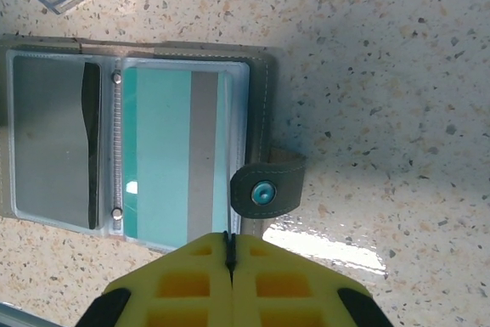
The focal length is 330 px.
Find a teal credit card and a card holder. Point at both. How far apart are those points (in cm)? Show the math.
Teal credit card: at (184, 112), depth ~ 15.0 cm
Card holder: at (123, 140), depth ~ 16.2 cm
Offset in the image plane ~ 3.4 cm
Depth offset = 16.2 - 15.0 = 1.2 cm
Distance = sqrt(offset in the image plane**2 + depth offset**2) = sqrt(3.4**2 + 1.2**2) = 3.6 cm
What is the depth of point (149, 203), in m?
0.162
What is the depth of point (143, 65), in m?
0.155
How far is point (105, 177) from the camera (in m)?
0.167
